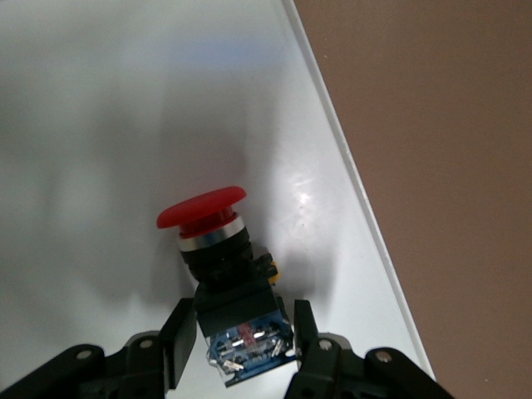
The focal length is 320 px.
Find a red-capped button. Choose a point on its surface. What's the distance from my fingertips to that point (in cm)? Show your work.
Where the fingertips would meet: at (246, 317), depth ≈ 16.4 cm
Red-capped button: at (205, 212), depth ≈ 12.7 cm
Ahead = object depth - fingertip depth = 12.7 - 16.4 = -3.7 cm
Right of the fingertips ≈ -1.4 cm
Down from the fingertips ≈ -5.5 cm
Total distance = √(ahead² + right² + down²) = √((-3.7)² + (-1.4)² + (-5.5)²) = 6.8 cm
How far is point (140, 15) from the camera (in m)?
0.147
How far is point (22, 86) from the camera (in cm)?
14.6
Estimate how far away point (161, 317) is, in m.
0.161
